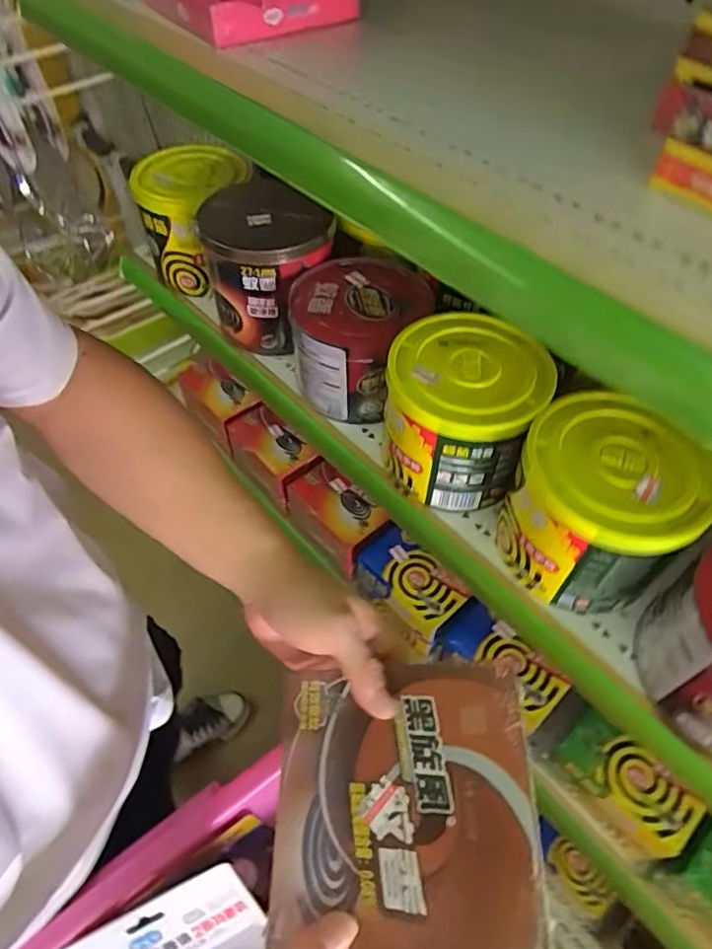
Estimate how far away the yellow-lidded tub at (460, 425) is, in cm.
50.5
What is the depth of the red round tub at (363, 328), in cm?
57.4
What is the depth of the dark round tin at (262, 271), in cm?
60.8
